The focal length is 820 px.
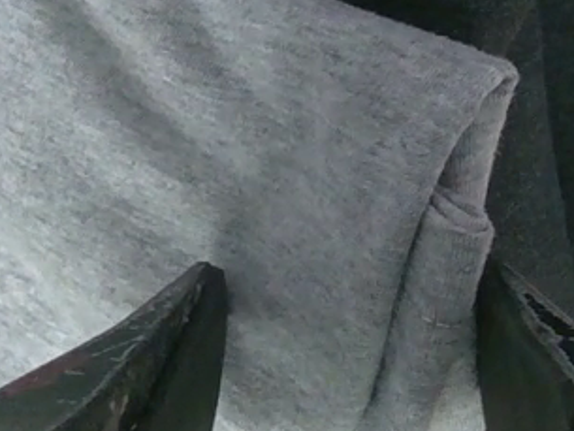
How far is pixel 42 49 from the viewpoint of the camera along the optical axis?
17.3 cm

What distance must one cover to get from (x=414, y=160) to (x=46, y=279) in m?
0.096

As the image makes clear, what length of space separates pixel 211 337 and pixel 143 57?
0.061 meters

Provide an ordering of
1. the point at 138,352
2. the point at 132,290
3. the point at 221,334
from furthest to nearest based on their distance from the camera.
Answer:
1. the point at 132,290
2. the point at 221,334
3. the point at 138,352

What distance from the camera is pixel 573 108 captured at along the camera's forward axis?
0.195 metres

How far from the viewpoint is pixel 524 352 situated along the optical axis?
0.099 meters

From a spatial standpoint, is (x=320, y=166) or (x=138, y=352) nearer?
(x=138, y=352)

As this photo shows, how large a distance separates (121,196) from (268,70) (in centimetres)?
4.3

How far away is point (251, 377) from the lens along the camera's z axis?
16.4 centimetres

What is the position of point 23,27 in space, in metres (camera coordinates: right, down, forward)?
(-0.055, -0.040, 0.174)

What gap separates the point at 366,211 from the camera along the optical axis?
0.145 metres

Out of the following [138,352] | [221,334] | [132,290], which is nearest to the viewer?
[138,352]

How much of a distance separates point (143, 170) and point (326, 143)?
0.041 metres

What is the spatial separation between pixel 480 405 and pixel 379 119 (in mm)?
57

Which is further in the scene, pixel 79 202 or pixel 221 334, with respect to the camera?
pixel 79 202

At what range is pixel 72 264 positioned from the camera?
0.185 meters

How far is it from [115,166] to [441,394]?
0.261 ft

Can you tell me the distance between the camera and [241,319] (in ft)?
0.539

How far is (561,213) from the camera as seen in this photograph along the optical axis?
0.634ft

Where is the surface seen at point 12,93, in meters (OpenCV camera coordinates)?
(-0.058, -0.026, 0.180)

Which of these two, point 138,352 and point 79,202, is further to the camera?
point 79,202

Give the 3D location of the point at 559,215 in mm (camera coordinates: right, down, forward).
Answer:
(67, 0, 193)

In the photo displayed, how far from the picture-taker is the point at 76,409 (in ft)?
0.277
